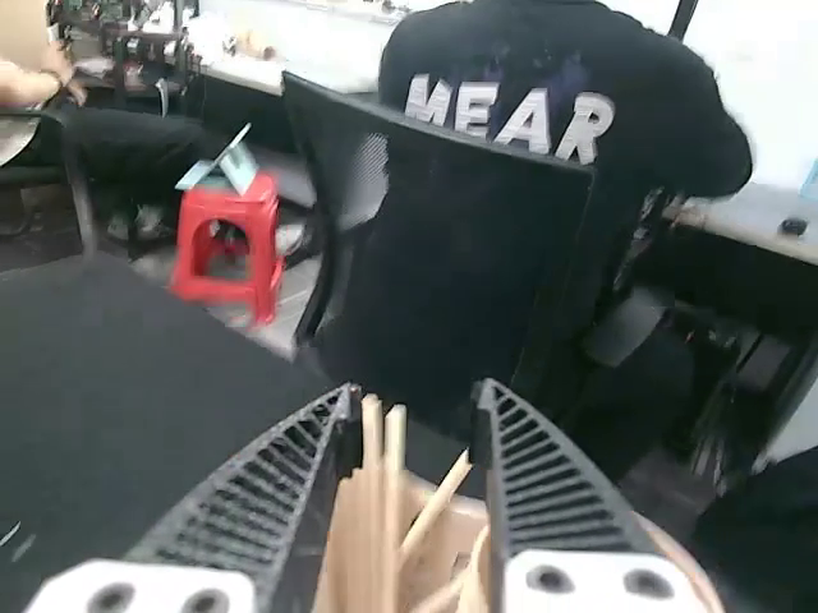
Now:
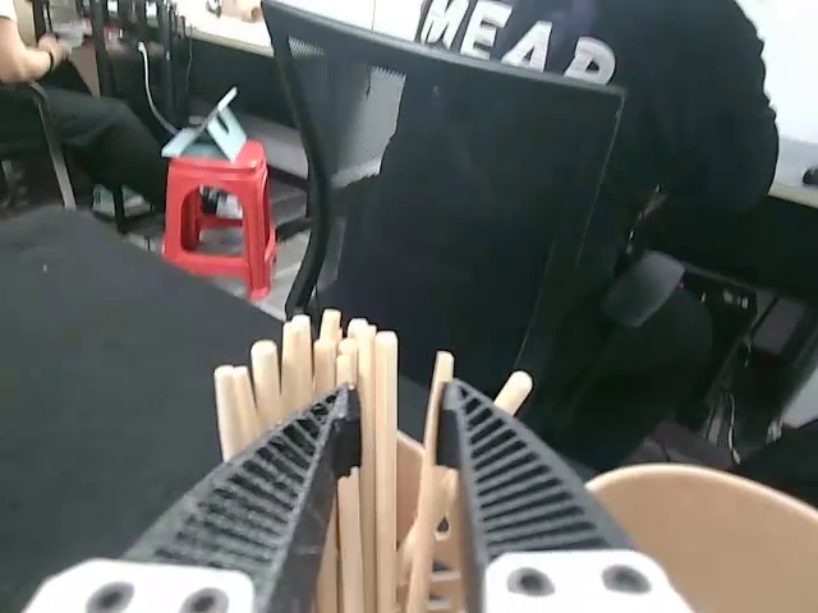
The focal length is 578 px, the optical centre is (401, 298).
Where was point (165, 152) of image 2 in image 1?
[179, 185]
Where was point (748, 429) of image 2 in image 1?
[735, 463]
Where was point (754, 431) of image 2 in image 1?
[740, 464]
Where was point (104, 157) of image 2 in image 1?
[120, 187]
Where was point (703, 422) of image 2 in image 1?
[690, 455]
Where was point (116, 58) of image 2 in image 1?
[134, 93]
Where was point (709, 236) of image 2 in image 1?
[695, 278]
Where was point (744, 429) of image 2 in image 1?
[731, 462]
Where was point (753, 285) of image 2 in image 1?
[738, 325]
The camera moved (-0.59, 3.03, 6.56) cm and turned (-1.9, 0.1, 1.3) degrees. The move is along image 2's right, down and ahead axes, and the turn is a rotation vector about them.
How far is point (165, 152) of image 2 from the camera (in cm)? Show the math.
Same point in image 1: (179, 185)
Lens distortion: small
Without the rotation = (179, 185) rotated by (1.9, -0.1, -1.3) degrees = (174, 170)
Disparity in y = 170 − 152 = 18 px
Pixels from centre = 170 − 298 = -128 px
Depth = (focal length × move down − pixels from centre × move ahead) / disparity = (578 × 3.03 − (-128) × 6.56) / 18 = (1751.34 − (-839.68)) / 18 = 2591.02 / 18 = 143.9 cm
